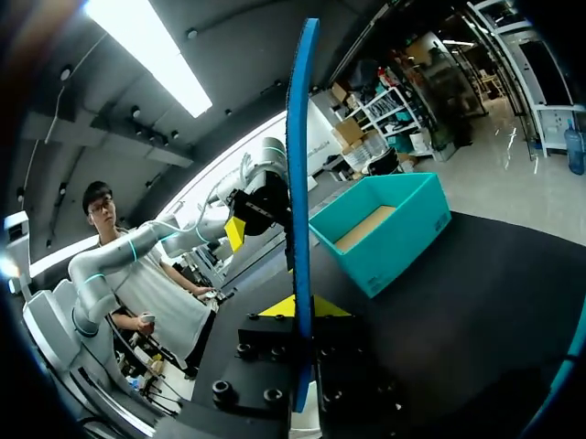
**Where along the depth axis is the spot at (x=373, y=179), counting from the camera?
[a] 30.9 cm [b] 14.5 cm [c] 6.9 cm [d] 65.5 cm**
[d]

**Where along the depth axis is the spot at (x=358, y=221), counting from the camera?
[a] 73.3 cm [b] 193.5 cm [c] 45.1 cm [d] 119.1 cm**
[a]

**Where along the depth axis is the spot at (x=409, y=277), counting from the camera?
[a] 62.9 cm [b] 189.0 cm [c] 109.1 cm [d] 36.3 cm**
[d]

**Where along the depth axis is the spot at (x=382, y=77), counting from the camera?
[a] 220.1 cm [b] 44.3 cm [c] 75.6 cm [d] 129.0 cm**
[a]

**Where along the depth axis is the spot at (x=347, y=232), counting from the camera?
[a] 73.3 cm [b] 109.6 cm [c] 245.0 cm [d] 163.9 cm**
[a]

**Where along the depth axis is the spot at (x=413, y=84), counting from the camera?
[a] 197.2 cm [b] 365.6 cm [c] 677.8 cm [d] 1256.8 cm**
[a]

